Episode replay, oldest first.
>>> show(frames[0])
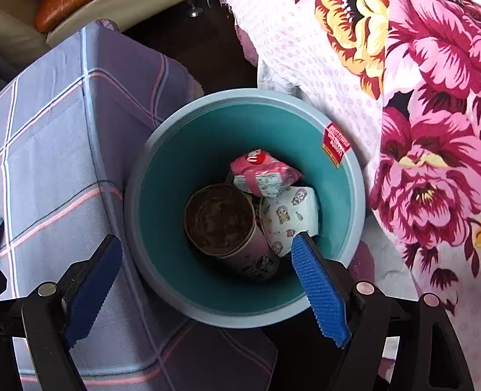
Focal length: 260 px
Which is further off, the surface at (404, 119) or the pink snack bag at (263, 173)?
the pink snack bag at (263, 173)
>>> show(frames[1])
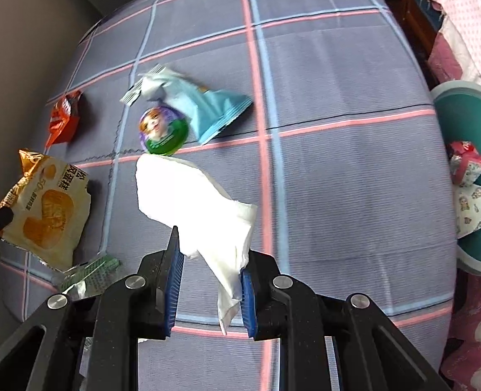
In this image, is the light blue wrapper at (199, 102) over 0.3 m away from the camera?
no
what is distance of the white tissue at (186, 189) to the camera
0.11 m
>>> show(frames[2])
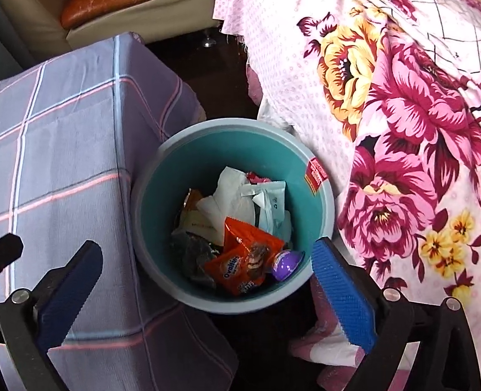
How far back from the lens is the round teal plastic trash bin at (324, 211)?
0.28 m
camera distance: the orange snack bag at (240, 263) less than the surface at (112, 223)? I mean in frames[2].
no
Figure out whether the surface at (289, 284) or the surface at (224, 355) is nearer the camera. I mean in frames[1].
the surface at (289, 284)
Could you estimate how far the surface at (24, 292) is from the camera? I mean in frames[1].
0.25 m
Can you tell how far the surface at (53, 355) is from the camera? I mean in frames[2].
0.16 m
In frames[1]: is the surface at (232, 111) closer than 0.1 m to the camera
no
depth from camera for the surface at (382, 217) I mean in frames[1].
0.17 m
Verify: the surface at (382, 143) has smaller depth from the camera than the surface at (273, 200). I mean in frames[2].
yes
